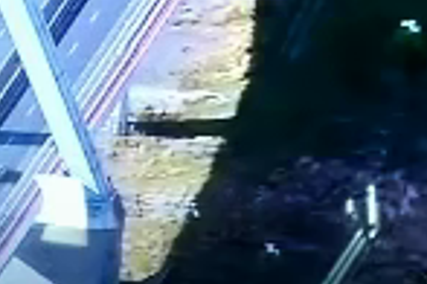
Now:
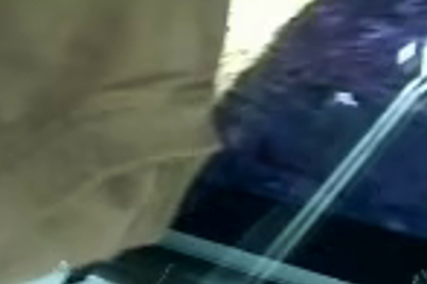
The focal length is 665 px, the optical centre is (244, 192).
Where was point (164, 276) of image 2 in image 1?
on the gripper
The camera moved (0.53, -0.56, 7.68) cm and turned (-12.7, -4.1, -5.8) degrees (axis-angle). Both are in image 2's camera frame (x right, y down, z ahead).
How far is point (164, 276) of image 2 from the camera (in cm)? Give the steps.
In image 1: it moves with the camera, so can't triangulate
Depth by eye ~ 15.9 cm
